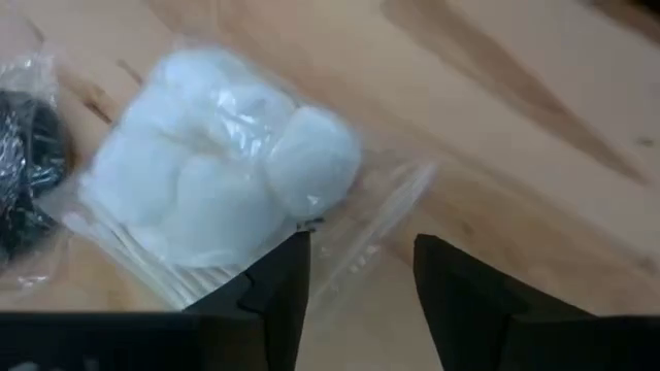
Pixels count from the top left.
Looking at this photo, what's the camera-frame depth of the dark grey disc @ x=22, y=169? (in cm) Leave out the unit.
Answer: 13.3
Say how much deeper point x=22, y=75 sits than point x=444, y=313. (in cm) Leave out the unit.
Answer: 6.7
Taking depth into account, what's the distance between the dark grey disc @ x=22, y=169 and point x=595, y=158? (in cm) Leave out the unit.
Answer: 21.1
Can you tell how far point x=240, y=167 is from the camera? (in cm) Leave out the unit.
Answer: 11.0
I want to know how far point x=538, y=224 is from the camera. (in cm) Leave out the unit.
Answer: 10.8
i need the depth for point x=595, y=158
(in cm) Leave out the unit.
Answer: 10.8
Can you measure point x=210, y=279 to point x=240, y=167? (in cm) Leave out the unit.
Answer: 4.0
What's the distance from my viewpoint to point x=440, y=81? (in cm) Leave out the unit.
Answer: 11.9
